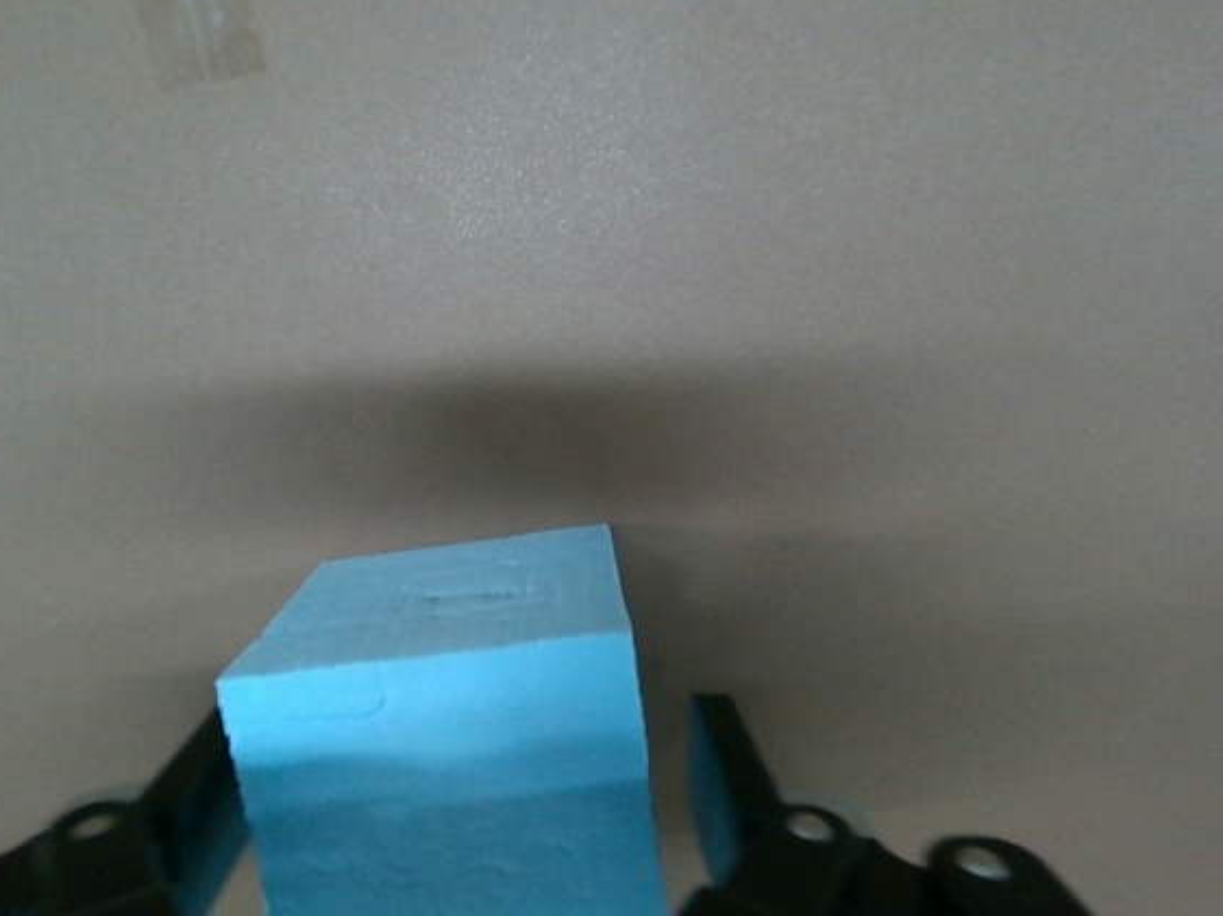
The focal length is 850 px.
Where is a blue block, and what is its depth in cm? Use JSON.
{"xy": [431, 719], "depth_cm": 11.2}
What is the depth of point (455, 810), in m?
0.114
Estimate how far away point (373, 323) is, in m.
0.155
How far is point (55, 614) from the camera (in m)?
0.165
